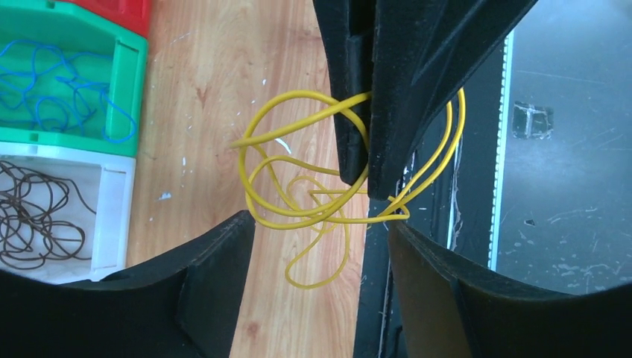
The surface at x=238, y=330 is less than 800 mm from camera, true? Yes
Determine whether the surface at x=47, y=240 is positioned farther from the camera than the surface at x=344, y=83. Yes
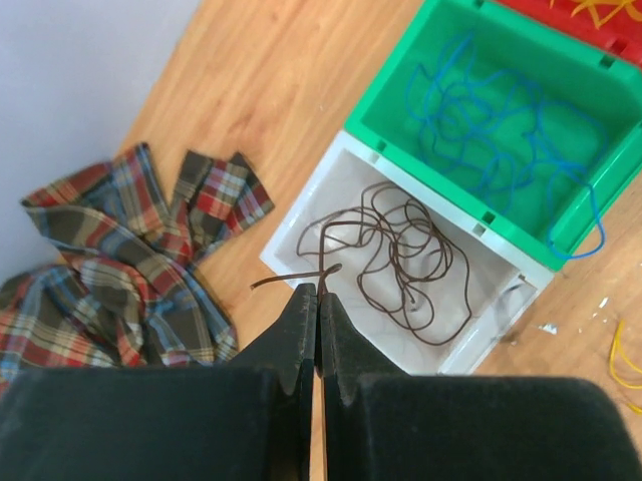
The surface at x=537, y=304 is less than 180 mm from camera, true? No
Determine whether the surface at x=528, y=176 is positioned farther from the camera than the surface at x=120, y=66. No
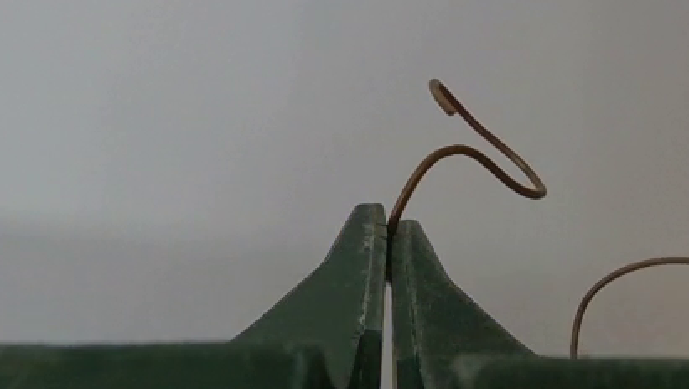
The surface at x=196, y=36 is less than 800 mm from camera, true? Yes
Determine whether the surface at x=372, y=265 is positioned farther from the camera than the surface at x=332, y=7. No
